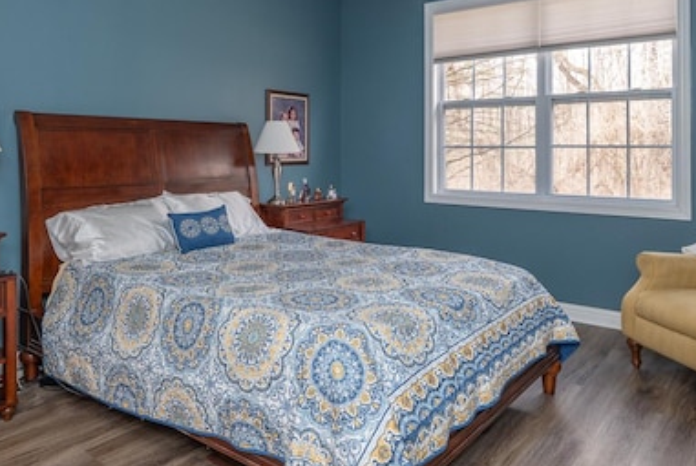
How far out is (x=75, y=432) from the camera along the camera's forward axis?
9.05ft

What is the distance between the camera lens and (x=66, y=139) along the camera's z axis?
343 centimetres

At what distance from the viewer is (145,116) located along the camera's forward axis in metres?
3.95

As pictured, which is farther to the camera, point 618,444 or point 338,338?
point 618,444

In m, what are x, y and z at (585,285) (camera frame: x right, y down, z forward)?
(1.82, 0.39, 4.49)

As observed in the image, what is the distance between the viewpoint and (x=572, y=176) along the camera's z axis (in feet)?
14.9

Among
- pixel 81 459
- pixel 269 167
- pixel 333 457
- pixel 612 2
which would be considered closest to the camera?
pixel 333 457

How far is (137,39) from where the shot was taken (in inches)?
151

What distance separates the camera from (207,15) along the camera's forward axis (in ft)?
14.0

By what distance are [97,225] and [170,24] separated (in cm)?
168

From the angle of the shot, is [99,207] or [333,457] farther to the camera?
[99,207]

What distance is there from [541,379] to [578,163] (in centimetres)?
192

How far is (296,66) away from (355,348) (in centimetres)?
370

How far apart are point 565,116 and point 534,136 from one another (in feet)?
0.93

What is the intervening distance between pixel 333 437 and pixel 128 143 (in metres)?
2.62

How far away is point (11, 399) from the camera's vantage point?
112 inches

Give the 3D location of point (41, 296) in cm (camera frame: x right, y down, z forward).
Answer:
(-176, 36, 330)

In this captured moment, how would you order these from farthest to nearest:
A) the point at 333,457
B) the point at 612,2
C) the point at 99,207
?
the point at 612,2, the point at 99,207, the point at 333,457

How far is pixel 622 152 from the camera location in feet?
14.1

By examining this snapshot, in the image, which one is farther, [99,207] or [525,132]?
[525,132]

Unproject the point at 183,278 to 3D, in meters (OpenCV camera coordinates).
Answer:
(-0.78, 0.21, 2.74)

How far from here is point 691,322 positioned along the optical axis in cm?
307

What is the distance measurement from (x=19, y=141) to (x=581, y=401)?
3465 mm
